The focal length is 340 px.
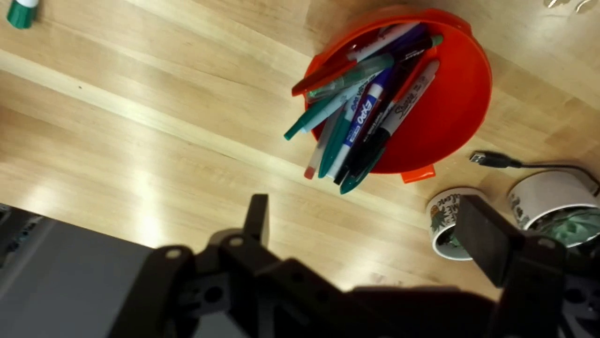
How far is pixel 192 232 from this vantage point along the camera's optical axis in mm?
533

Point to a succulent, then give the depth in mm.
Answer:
(569, 229), 374 mm

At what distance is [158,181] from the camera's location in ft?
1.502

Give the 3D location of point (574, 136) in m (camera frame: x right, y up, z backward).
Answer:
(0.288, 0.034, -0.361)

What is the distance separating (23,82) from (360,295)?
0.436 metres

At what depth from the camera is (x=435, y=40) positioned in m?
0.288

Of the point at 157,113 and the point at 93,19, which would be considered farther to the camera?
the point at 157,113

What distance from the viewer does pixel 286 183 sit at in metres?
0.441

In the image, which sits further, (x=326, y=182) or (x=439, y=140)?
(x=326, y=182)

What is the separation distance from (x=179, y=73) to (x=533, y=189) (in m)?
0.406

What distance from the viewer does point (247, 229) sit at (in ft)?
0.408

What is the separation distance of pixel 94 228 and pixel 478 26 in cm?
58.3

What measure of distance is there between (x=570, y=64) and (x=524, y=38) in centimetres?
5.4

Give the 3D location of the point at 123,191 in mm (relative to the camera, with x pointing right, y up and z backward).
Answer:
(-246, -31, -477)

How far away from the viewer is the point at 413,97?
30.6 cm

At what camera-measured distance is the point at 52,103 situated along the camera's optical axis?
38.4 centimetres

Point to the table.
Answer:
(164, 117)

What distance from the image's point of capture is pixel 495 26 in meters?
0.294

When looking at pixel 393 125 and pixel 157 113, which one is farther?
pixel 157 113
